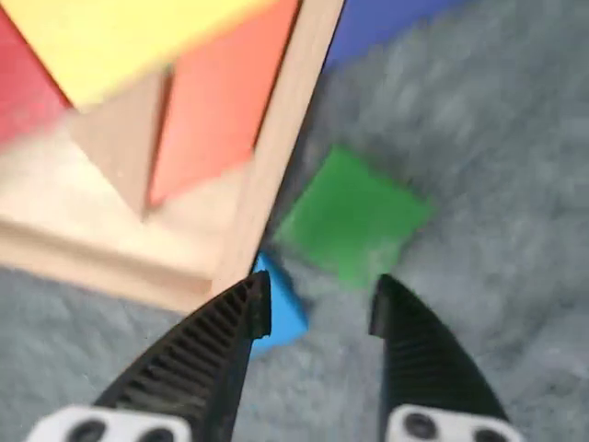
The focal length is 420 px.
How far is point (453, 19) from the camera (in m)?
0.121
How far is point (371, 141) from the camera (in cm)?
13.6
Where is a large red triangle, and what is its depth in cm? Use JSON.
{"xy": [224, 80], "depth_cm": 11.9}
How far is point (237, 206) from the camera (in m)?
0.136
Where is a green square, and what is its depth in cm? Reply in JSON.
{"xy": [351, 223], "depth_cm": 14.6}
